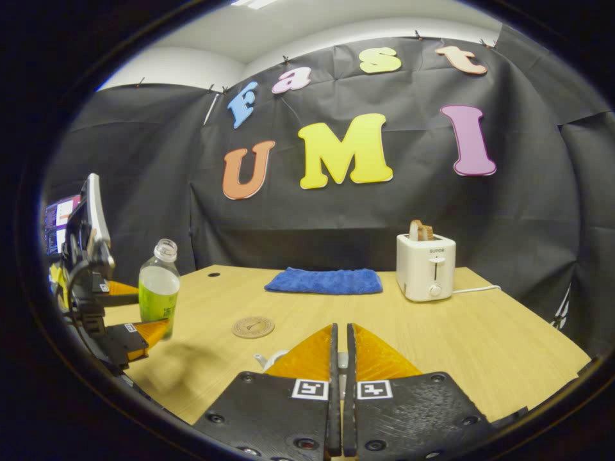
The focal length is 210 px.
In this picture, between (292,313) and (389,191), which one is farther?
(389,191)

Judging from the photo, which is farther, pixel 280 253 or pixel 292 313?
pixel 280 253

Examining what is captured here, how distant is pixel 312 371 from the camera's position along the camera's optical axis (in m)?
0.078

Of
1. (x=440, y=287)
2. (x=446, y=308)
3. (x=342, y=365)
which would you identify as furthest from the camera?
(x=440, y=287)

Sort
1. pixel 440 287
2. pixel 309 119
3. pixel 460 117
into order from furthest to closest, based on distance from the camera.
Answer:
pixel 309 119
pixel 460 117
pixel 440 287

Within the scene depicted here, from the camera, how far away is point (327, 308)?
46.5cm

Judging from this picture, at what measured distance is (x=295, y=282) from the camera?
633 millimetres

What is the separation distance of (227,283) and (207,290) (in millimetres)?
91

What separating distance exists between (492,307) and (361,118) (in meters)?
0.834

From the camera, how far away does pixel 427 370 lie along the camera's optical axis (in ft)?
0.595

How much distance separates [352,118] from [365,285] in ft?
2.334

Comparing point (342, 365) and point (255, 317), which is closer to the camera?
point (342, 365)

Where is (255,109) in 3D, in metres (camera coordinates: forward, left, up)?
(0.946, 0.335, 0.773)

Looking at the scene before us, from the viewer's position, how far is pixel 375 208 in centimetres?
66.8

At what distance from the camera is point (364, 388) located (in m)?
0.056

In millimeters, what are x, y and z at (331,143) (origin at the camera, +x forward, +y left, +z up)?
(738, -81, 394)

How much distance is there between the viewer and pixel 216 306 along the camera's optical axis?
19.30 inches

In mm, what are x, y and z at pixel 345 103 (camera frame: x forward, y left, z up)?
(702, -130, 621)

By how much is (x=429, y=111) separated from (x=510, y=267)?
710 mm

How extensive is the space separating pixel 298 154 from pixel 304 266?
527 mm

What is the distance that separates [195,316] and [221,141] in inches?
42.55

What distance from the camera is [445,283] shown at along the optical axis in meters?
0.382

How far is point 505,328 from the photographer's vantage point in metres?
0.190
